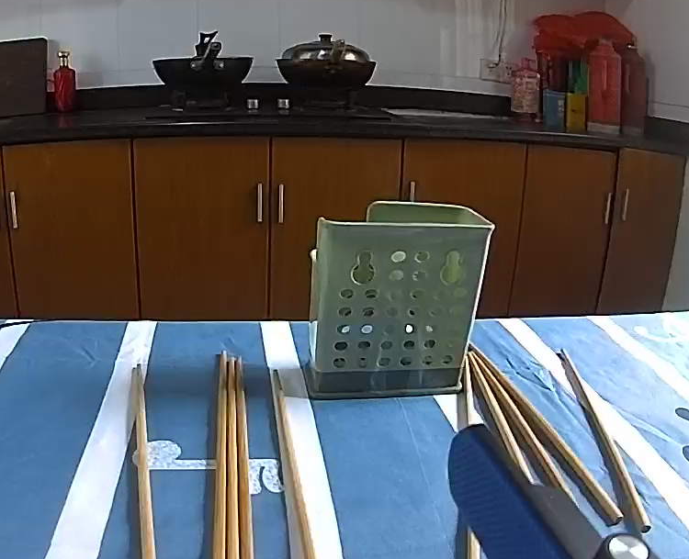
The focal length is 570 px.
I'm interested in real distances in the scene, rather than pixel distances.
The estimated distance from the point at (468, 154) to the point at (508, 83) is 0.74 m.
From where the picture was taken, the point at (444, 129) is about 1.54 m away.
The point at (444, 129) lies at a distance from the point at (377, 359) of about 1.24 m.
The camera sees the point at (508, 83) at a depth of 2.11 m.
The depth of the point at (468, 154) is 1.58 m.
